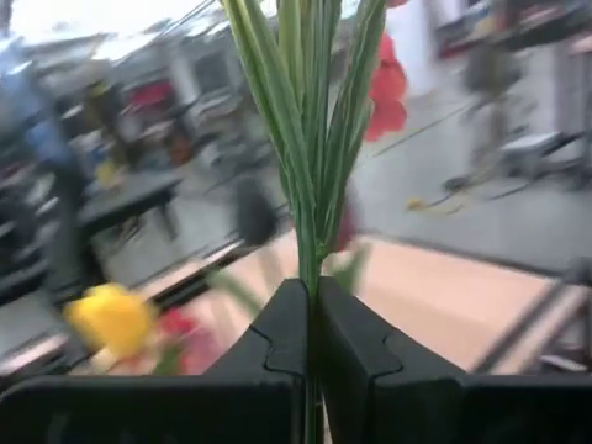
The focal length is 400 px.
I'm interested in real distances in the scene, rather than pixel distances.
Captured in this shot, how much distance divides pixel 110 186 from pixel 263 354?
5.255 feet

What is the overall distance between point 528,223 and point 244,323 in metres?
2.25

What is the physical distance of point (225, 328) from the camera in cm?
71.3

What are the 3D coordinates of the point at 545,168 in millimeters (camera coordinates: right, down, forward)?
(1787, -385, 2981)

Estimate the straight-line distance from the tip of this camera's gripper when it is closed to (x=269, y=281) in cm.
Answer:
42.7

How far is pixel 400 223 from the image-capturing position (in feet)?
9.30

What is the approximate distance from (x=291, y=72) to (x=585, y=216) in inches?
108.28

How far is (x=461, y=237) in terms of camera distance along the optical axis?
2.47 m

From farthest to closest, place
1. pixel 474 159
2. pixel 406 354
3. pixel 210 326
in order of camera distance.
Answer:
pixel 474 159, pixel 210 326, pixel 406 354

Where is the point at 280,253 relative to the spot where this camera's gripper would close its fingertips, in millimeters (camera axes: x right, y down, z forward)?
(-28, 28, 490)

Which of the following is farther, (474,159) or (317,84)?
(474,159)

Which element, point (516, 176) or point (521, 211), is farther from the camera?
point (516, 176)

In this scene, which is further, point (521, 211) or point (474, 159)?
point (474, 159)

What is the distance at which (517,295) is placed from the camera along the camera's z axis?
0.39 metres

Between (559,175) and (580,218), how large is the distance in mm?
667

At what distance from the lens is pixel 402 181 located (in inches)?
137.04

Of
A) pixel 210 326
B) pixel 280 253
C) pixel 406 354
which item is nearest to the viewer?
pixel 406 354

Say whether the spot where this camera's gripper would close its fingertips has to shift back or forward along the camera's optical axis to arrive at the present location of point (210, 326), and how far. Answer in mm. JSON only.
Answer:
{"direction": "forward", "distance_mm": 622}

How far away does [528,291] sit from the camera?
1.286 ft

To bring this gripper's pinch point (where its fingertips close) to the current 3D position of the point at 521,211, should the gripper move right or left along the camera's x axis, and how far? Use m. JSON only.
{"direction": "right", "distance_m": 1.382}

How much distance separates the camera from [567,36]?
2.78 m

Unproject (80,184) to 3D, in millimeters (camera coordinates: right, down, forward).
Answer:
(-460, -80, 823)

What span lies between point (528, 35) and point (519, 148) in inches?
31.67

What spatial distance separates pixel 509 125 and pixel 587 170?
3.115ft

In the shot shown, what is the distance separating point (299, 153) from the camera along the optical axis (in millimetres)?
115

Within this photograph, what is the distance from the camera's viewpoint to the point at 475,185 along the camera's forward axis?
308.5 centimetres

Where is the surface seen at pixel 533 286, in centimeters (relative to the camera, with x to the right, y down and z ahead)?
(22.6, 6.2, 39.5)
